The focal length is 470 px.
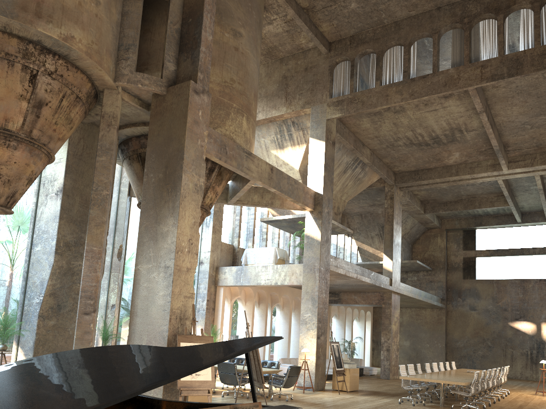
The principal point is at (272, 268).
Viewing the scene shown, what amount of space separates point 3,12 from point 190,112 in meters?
3.32

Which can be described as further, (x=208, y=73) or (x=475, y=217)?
(x=475, y=217)

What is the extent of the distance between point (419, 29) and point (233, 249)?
994 centimetres

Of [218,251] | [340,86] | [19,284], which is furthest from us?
[19,284]

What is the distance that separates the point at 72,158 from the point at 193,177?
3.63 metres

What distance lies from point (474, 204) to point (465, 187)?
2143mm

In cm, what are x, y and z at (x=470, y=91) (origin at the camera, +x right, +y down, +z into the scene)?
(562, -502, 1336)

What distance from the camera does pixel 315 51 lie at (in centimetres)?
1615

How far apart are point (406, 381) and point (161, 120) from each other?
29.9ft

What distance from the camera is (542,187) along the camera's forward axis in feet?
68.2

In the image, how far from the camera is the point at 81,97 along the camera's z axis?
9129mm

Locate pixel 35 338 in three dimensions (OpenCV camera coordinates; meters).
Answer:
(-5.26, 1.57, 10.37)

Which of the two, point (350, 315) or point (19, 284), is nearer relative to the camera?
point (350, 315)

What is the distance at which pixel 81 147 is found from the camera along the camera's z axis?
11099 mm

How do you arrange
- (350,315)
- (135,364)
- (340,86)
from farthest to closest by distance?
(350,315)
(340,86)
(135,364)

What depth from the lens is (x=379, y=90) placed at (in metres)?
14.6

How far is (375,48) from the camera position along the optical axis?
586 inches

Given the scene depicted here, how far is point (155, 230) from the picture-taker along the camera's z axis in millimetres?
9082

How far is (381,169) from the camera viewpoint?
20.2m

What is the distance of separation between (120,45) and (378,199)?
17039 mm

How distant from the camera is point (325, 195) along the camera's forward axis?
15.3 meters

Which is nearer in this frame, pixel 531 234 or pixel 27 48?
pixel 27 48

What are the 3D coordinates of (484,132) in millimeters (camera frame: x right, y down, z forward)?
(7696, -4924, 17014)
